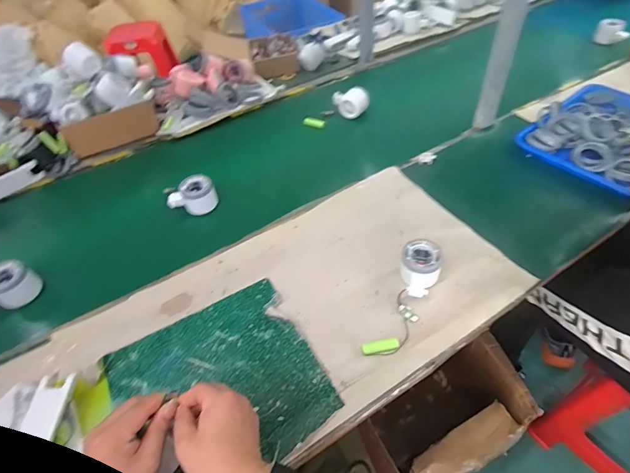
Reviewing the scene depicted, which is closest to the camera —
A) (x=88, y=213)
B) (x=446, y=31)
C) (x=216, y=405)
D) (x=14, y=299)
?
(x=216, y=405)

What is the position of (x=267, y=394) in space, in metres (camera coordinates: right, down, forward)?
(-0.059, 0.201, 0.482)

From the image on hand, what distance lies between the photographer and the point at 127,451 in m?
0.338

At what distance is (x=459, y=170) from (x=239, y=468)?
2.171 ft

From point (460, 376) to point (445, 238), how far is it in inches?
31.07

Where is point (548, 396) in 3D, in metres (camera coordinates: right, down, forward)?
(0.742, 0.506, 1.162)

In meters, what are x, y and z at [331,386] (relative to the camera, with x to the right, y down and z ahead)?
(0.022, 0.190, 0.478)

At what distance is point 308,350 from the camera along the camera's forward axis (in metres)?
0.512

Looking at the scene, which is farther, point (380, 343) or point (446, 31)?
point (446, 31)

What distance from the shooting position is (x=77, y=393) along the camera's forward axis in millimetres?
510

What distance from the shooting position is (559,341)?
1156 millimetres

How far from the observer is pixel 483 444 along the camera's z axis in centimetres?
83.8

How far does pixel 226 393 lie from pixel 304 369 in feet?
0.556

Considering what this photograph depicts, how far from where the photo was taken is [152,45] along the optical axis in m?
2.409

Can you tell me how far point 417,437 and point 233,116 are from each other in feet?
3.480

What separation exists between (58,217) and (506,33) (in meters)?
1.051

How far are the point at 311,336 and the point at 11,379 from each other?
42.1 cm

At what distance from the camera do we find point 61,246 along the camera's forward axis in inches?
36.31

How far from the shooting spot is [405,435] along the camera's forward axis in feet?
3.671

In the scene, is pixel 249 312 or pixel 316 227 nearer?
pixel 249 312

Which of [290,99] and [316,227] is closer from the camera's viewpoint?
[316,227]

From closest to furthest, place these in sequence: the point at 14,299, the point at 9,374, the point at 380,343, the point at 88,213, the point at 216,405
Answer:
the point at 216,405 < the point at 380,343 < the point at 9,374 < the point at 14,299 < the point at 88,213

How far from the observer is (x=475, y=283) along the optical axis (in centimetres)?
56.5
